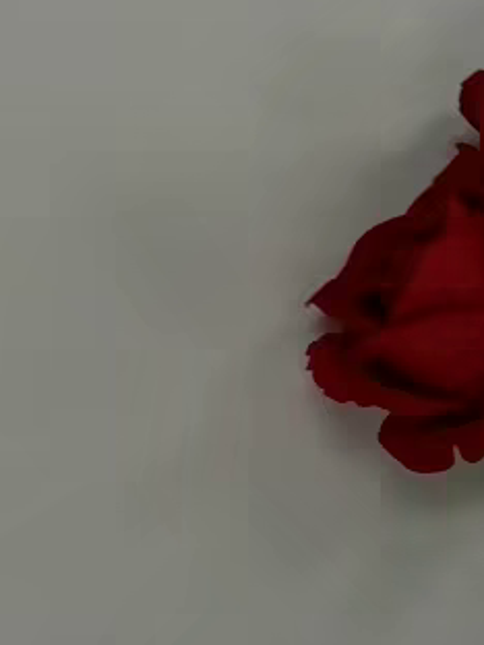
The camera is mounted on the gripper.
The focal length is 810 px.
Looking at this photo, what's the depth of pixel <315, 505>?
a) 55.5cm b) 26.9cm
b
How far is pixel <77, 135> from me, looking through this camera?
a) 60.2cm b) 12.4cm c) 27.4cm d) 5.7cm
c
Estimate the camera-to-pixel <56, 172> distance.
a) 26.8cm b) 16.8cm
a
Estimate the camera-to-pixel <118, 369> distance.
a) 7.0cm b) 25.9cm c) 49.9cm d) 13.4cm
b
